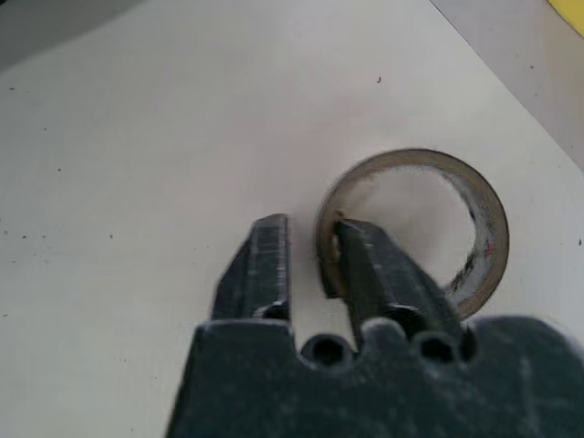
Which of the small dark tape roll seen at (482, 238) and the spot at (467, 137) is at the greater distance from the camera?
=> The spot at (467, 137)
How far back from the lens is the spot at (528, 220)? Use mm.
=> 134 mm
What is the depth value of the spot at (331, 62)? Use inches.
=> 5.1 in
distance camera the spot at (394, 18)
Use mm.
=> 138 mm
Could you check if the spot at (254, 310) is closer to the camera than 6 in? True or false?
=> True
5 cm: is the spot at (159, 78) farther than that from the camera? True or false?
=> True
